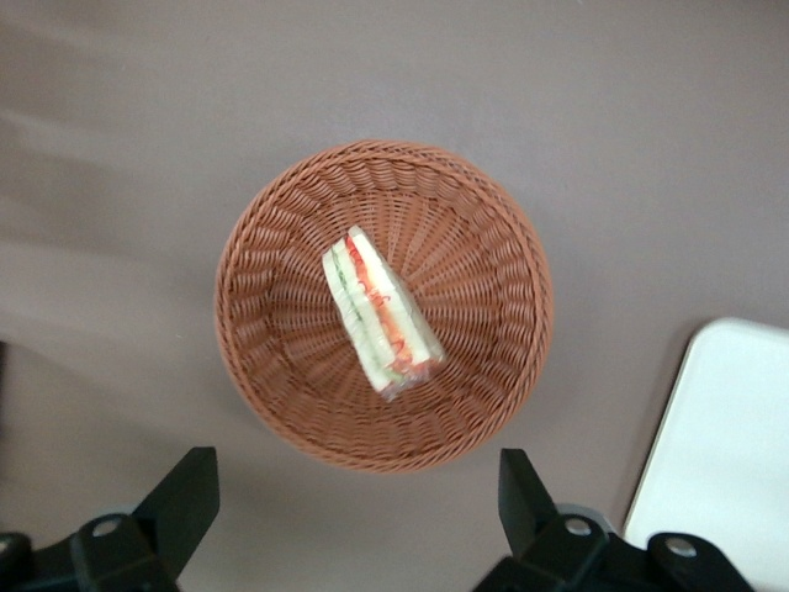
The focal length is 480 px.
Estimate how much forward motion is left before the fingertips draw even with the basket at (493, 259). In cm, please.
28.7 centimetres.
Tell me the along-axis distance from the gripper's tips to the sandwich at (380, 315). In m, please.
0.207 metres.
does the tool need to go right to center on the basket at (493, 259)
Yes.
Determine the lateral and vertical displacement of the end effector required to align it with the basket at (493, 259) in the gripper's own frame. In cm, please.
10.2 centimetres right, 4.5 centimetres up.
